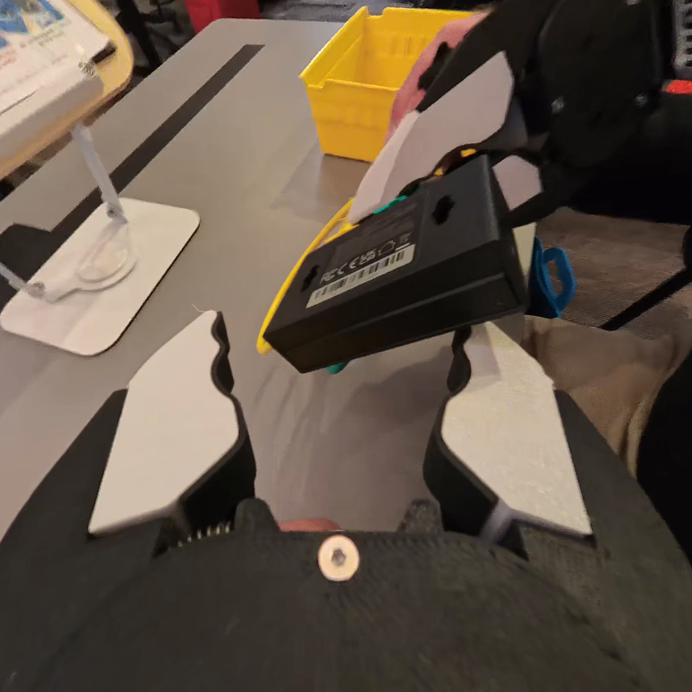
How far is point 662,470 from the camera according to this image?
24.1 cm

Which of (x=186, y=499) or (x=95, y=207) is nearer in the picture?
(x=186, y=499)

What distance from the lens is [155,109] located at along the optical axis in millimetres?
572

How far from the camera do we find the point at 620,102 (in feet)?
0.480

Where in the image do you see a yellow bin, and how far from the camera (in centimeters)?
[352,112], 39.8 centimeters

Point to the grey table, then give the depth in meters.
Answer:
(226, 154), 0.495 meters

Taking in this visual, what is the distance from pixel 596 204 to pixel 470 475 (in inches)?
12.68

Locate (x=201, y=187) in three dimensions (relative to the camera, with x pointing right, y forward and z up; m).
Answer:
(-0.212, 0.464, 0.235)

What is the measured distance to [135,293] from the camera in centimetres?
37.9

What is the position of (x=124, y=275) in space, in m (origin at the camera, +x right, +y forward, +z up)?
(-0.269, 0.388, 0.088)

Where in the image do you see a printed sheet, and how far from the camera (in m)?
(16, 49), 0.257 m

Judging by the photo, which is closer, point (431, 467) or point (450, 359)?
point (431, 467)

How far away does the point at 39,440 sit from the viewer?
0.312 m

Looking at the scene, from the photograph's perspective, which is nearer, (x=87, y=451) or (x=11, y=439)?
(x=87, y=451)

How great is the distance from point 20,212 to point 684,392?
0.808 metres

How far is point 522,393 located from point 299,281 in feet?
0.287

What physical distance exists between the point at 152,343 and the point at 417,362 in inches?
11.15

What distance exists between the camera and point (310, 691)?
4.0cm

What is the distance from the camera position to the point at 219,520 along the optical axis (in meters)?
0.072

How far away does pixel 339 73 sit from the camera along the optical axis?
45.5cm

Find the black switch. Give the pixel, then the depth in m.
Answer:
(394,276), 0.089 m
